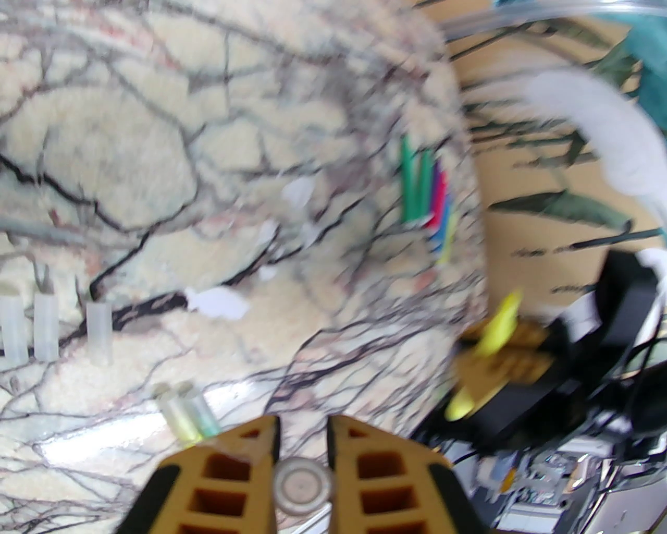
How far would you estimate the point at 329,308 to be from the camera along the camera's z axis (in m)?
0.308

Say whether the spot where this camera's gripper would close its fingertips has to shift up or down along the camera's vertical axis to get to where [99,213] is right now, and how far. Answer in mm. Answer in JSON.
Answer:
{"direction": "up", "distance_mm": 71}

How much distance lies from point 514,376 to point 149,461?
236mm

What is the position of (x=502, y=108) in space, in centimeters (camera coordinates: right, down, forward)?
(43.4, -32.1, 60.6)

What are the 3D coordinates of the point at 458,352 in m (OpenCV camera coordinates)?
(0.097, 0.060, 0.194)

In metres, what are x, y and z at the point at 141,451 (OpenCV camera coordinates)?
(-0.105, 0.128, 0.181)

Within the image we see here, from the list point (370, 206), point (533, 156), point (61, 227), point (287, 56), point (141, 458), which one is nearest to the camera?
point (61, 227)

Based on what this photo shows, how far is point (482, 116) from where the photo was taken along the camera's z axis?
0.645m

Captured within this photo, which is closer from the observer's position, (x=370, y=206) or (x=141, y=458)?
(x=141, y=458)

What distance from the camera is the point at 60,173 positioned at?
15.6cm

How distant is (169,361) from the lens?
20.3 centimetres

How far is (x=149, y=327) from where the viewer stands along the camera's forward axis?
19.5 centimetres

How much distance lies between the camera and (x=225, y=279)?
235 mm

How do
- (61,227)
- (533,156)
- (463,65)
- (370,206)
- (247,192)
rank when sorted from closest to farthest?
(61,227) < (247,192) < (370,206) < (533,156) < (463,65)

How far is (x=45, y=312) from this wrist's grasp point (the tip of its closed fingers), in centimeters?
14.1

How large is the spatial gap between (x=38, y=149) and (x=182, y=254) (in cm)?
11.6

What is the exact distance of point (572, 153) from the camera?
0.516 m

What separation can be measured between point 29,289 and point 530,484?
1562 millimetres

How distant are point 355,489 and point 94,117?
0.219 meters

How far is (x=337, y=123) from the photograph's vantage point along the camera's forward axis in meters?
0.324

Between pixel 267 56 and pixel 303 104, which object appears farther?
pixel 303 104

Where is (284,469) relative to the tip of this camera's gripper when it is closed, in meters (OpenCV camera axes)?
(0.001, -0.001, -0.029)

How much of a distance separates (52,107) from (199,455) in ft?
0.653

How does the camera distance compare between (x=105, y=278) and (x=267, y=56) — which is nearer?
(x=105, y=278)

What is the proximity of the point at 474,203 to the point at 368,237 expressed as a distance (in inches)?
15.24

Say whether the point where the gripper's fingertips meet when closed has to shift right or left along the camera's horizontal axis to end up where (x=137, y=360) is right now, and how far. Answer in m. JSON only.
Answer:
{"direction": "left", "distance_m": 0.095}

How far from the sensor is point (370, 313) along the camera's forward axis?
1.157 feet
